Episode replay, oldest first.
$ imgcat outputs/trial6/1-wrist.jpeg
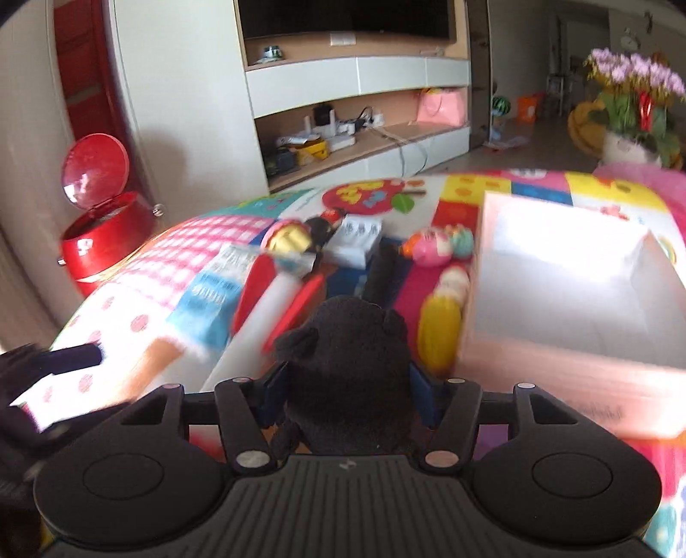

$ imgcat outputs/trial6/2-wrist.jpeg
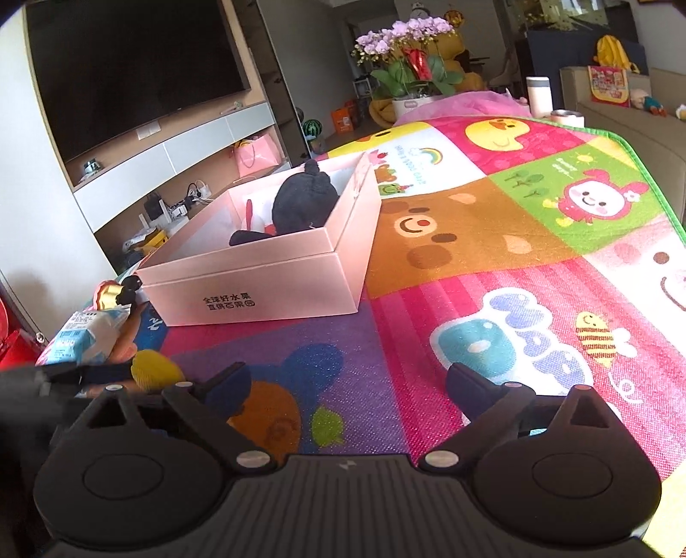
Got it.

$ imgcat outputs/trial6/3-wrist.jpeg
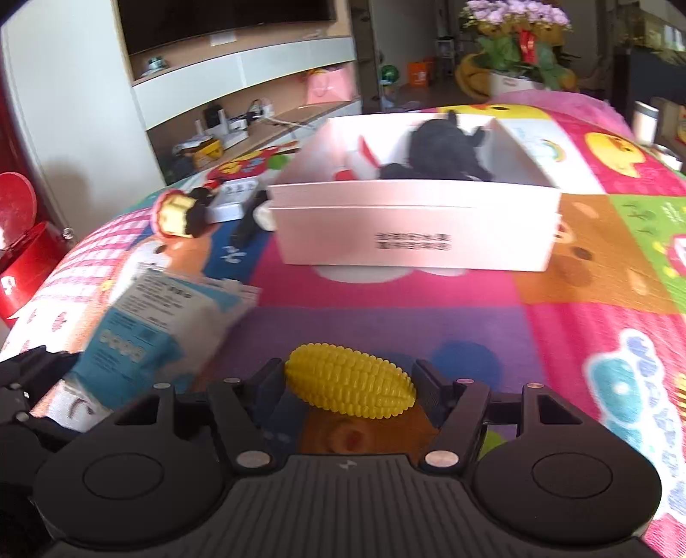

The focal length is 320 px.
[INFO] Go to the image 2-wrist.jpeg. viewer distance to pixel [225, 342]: 241 millimetres.
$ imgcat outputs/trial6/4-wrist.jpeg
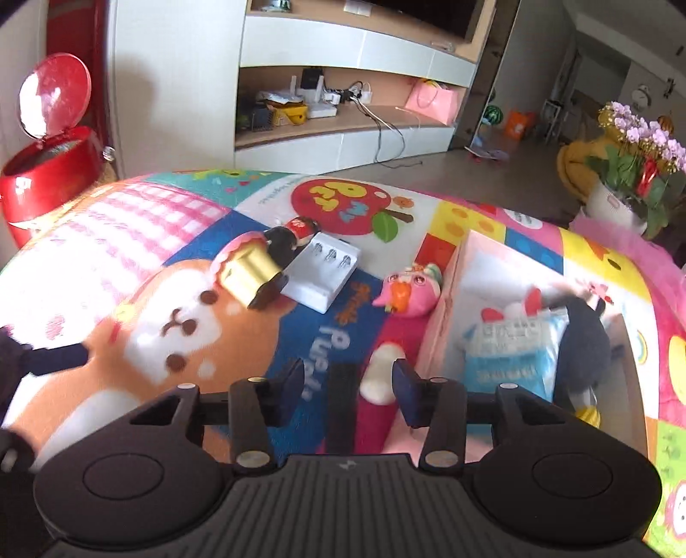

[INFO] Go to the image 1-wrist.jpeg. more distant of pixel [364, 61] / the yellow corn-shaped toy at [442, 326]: Pixel [364, 61].
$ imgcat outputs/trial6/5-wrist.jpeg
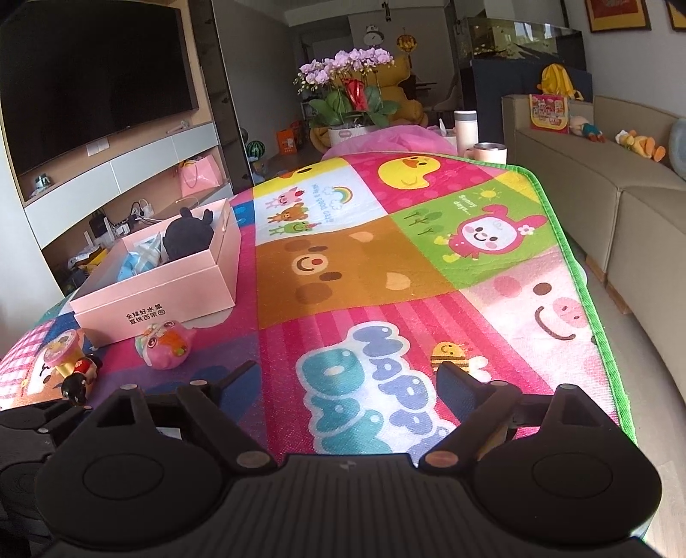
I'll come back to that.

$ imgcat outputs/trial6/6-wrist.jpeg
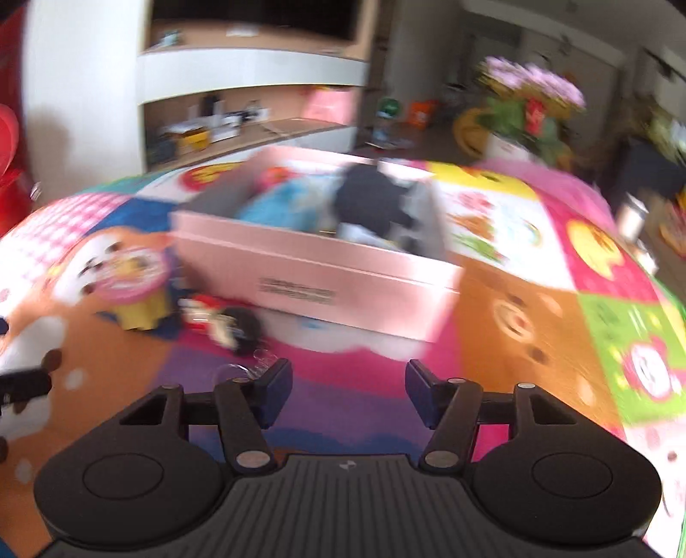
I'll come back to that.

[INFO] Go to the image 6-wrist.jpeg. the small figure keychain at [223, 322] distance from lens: 187 millimetres.
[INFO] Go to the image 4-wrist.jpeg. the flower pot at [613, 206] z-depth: 762 millimetres.
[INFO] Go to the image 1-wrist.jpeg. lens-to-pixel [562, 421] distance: 66 millimetres.
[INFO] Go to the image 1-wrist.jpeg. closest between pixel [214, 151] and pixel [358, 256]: Pixel [358, 256].
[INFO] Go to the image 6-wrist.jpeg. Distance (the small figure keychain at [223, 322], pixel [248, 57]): 1507 millimetres.
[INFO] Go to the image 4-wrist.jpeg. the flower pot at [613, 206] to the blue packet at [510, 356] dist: 1007 millimetres.
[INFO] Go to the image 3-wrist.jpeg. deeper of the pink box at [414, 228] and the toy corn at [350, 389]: The pink box.
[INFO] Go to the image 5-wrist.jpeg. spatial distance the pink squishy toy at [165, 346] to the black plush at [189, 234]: 199 millimetres.
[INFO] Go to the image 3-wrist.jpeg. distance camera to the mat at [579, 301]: 183 millimetres.
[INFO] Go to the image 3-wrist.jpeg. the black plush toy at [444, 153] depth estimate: 263 millimetres.
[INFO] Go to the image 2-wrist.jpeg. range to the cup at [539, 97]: 602 millimetres.
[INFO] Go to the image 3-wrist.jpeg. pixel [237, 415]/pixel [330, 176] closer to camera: Pixel [237, 415].
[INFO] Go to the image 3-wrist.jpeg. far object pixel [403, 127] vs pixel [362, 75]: Pixel [362, 75].
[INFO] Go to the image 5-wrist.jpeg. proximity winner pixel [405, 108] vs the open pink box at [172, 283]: The open pink box at [172, 283].
